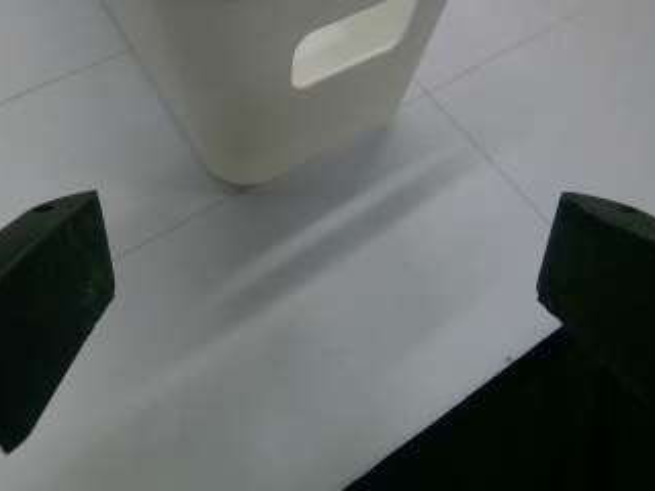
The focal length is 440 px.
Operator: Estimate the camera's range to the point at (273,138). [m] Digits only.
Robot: 0.143
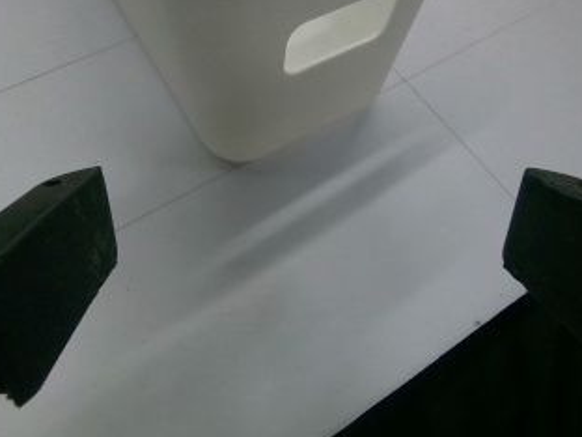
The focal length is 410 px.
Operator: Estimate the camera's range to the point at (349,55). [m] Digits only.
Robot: 0.137
